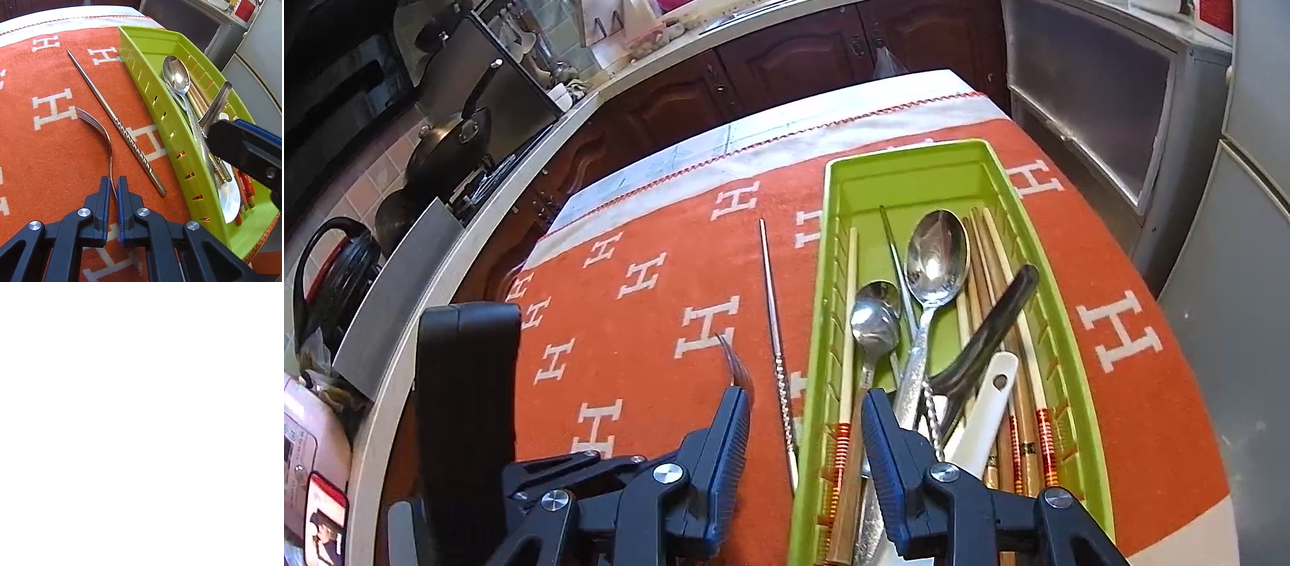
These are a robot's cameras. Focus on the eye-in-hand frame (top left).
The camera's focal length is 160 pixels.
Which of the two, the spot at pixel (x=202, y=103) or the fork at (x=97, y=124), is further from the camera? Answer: spot at pixel (x=202, y=103)
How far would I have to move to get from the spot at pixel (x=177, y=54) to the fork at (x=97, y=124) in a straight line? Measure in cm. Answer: 20.8
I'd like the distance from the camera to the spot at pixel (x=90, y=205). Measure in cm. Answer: 8.3
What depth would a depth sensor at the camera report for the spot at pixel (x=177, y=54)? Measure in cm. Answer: 25.8
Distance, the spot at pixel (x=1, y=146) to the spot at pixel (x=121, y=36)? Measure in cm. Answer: 20.4
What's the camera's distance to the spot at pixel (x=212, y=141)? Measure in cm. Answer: 8.6
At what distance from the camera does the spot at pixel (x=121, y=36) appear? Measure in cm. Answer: 19.1
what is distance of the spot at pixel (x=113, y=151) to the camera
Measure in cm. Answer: 15.0
